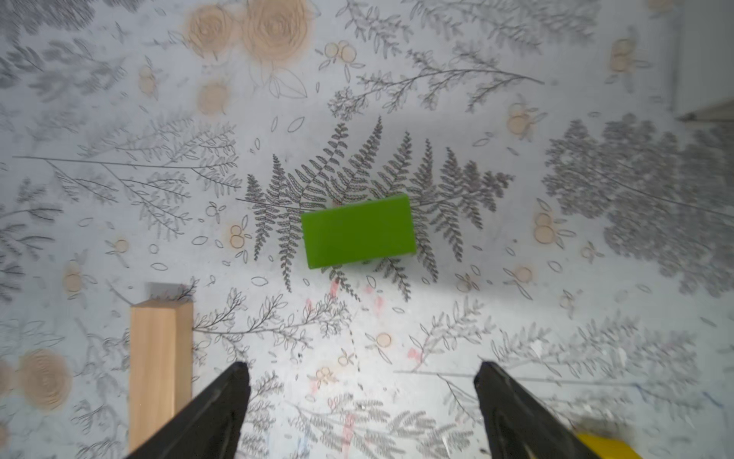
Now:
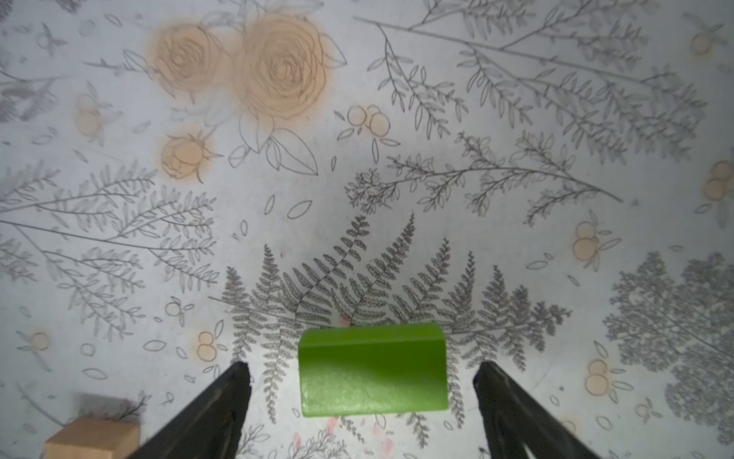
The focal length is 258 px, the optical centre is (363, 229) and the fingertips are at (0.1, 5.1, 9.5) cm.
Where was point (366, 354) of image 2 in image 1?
[350, 214]
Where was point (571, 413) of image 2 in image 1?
[526, 261]
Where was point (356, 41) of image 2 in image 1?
out of view
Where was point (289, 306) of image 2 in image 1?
[295, 198]
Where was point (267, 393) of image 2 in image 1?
[283, 268]
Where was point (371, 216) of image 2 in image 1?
[348, 122]
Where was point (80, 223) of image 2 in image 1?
[144, 156]
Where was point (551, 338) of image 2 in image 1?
[500, 200]
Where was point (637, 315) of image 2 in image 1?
[570, 173]
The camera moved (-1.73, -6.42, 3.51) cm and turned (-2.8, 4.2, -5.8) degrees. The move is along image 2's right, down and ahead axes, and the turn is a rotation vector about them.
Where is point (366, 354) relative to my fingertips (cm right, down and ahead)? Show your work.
In image 1: (350, 214)
Lens distortion: small
Corrected for the turn = (350, 214) rotated by (2.8, -4.2, 5.8) degrees = (333, 199)
Disparity in y = 199 - 354 = -155 px
Pixels from centre = 199 - 229 = -30 px
Depth = (focal length × move down - pixels from centre × move ahead) / disparity = (258 × (-6.42) - (-30) × 3.51) / (-155) = (-1656.36 - (-105.3)) / (-155) = -1551.06 / (-155) = 10.0 cm
Right of the camera ≈ 0.1 cm
Down from the camera ≈ 4.6 cm
From the fingertips = (right, down, depth) - fingertips = (0.1, 4.6, 10.0) - (0.1, 5.1, 9.5) = (0.0, -0.5, 0.5) cm
Between the fingers? maybe
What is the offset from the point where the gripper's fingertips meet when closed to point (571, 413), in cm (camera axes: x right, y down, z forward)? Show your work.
In image 1: (526, 261)
Lens distortion: small
Corrected for the turn = (526, 261) rotated by (2.8, -4.2, 5.8) degrees = (497, 262)
Disparity in y = 262 - 413 = -151 px
Pixels from centre = 262 - 229 = 33 px
Depth = (focal length × move down - pixels from centre × move ahead) / disparity = (258 × (-6.42) - 33 × 3.51) / (-151) = (-1656.36 - 115.83) / (-151) = -1772.19 / (-151) = 11.7 cm
Right of the camera ≈ 9.5 cm
Down from the camera ≈ 7.8 cm
From the fingertips = (right, down, depth) - fingertips = (9.5, 7.8, 11.7) - (0.1, 5.1, 9.5) = (9.4, 2.7, 2.2) cm
Between the fingers? no
